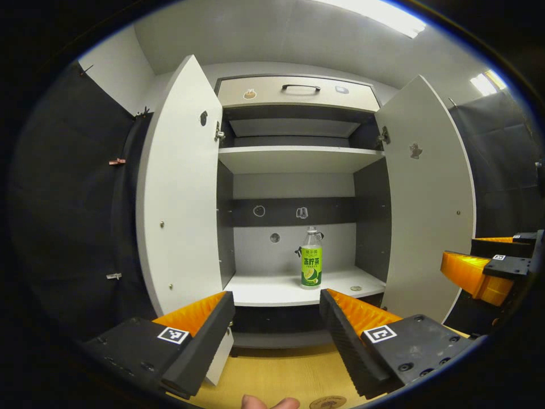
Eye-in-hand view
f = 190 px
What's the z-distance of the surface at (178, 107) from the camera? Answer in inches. 8.6 inches
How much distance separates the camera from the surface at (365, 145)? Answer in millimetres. 571 millimetres
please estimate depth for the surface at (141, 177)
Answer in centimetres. 16.7 centimetres
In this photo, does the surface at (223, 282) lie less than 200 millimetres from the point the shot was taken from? no
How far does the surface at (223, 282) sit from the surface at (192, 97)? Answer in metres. 0.543 metres
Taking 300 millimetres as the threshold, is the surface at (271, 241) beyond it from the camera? yes
